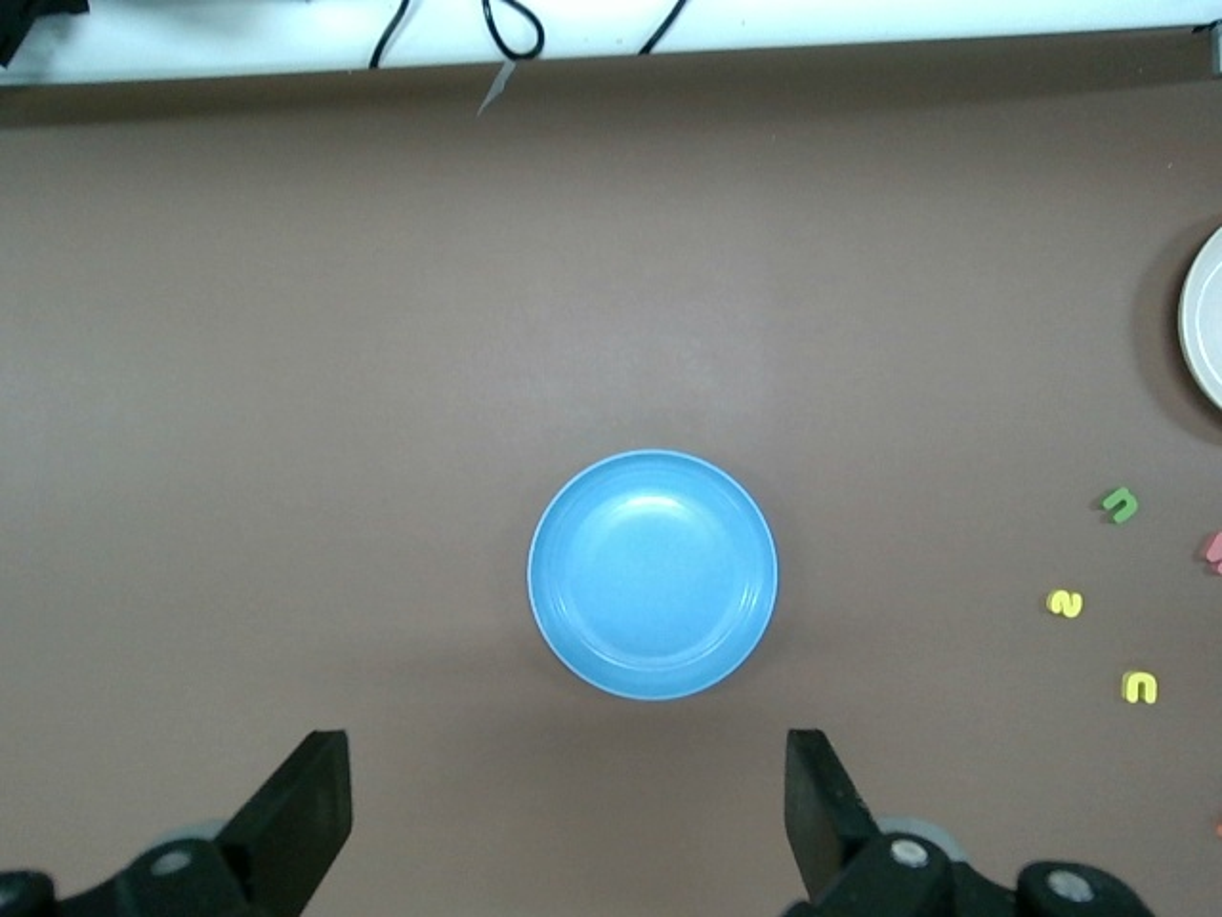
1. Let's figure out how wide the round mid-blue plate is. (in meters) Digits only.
0.197
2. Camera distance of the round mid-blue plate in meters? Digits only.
0.604
